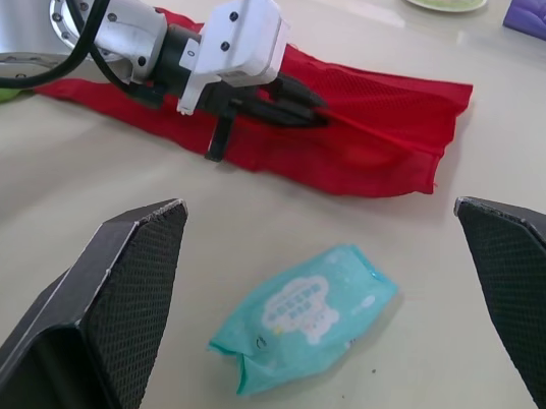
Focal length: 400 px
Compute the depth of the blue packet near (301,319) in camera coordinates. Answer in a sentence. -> The z-distance from the camera to the blue packet near (301,319) is 205 millimetres.
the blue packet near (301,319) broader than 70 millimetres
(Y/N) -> N
